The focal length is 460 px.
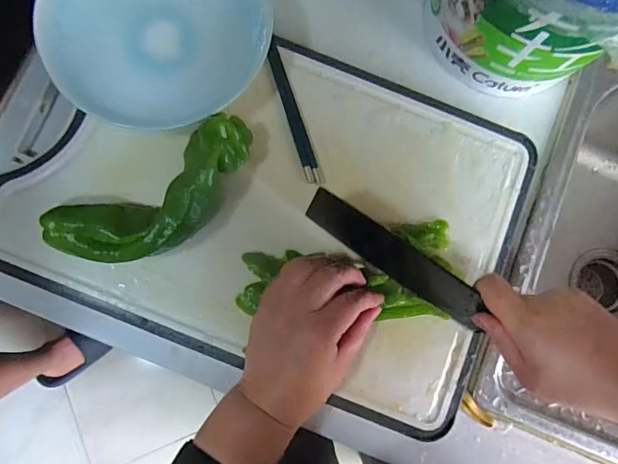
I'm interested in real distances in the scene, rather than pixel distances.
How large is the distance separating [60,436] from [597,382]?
133.4 cm

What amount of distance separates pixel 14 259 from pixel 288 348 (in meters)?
0.254

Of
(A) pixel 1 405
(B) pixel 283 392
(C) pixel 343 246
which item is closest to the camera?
(B) pixel 283 392

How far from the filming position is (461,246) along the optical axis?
1.381 feet

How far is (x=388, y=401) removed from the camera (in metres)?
0.394

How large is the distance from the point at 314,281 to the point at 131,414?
115.1 cm

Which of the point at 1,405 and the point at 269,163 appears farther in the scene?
the point at 1,405

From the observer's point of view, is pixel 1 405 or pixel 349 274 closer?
pixel 349 274

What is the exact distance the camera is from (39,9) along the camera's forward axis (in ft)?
1.273

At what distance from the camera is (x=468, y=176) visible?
0.433m

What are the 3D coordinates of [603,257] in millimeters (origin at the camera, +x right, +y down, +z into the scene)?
(420, 36, 650)

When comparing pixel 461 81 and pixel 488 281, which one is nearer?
pixel 488 281

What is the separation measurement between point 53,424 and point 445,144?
1.273 meters

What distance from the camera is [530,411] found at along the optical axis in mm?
418

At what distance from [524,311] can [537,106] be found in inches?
10.09

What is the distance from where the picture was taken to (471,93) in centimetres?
46.7

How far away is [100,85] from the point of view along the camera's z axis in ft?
1.316

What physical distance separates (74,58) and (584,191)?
66.7cm

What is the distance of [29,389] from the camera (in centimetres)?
115.8

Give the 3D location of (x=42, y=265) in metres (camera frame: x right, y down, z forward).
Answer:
(-0.230, 0.029, 0.395)

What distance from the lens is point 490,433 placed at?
420 mm

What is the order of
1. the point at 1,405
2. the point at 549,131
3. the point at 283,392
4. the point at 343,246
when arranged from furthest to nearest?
the point at 1,405 > the point at 549,131 > the point at 343,246 > the point at 283,392

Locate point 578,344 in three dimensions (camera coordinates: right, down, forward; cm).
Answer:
(17.6, 7.4, 29.8)
